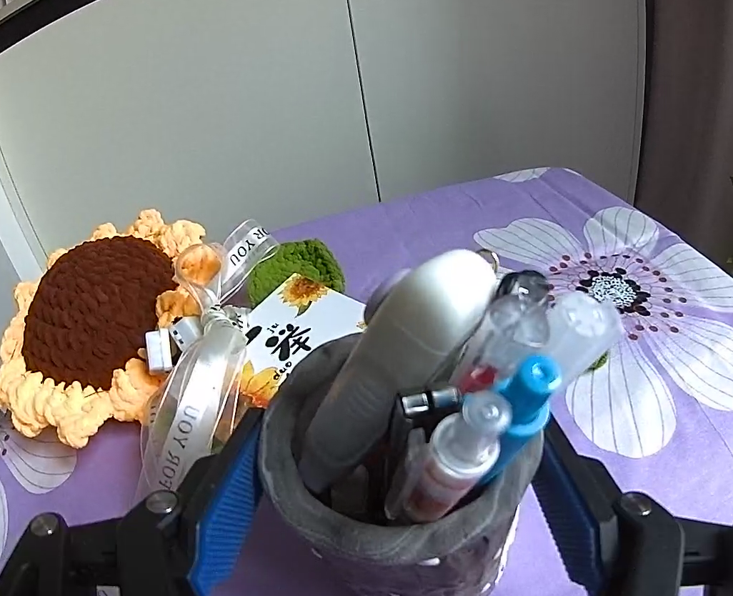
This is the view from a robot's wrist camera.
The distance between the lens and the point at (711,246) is 642 mm.
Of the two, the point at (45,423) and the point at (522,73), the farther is the point at (522,73).
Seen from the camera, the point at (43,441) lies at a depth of 237 mm.
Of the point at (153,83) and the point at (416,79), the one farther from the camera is the point at (416,79).
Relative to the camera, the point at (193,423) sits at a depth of 180 mm.
